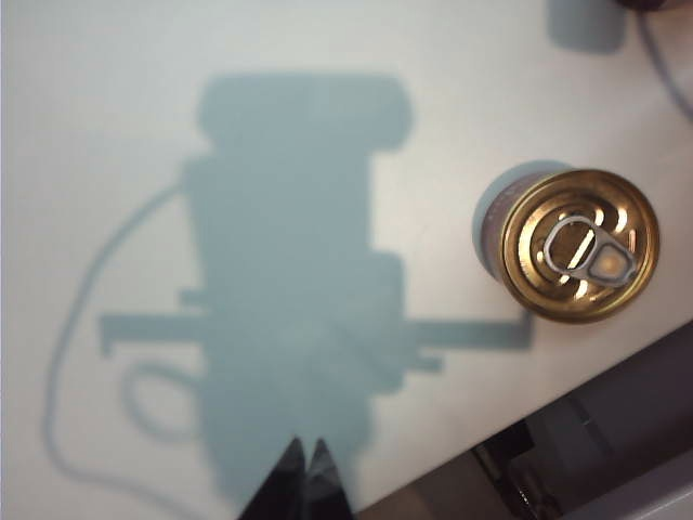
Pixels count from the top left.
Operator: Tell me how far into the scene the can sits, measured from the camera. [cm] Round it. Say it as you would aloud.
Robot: seventeen centimetres
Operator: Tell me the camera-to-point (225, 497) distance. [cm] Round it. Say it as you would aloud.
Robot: twenty-four centimetres
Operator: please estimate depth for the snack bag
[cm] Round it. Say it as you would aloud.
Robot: no snack bag visible
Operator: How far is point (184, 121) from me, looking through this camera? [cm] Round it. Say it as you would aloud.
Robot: twenty-one centimetres
